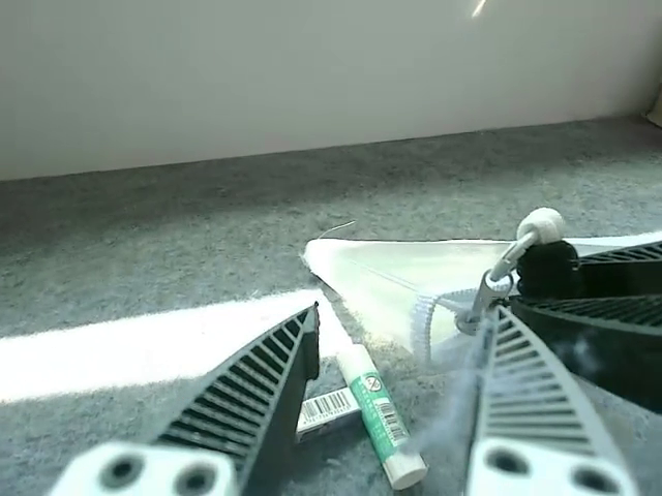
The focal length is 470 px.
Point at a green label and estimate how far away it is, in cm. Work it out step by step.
Location: (387, 431)
Opposite edges: (364, 374), (395, 451)
Size in the image = √((395 − 364)² + (451 − 374)²) = 83 px
True size ≈ 4.5 cm
Depth = focal length × true size ÷ size in the image = 470 × 4.5 ÷ 83 = 25.5 cm
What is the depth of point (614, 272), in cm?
13.7
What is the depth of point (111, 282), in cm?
34.2
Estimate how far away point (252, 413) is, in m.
0.09
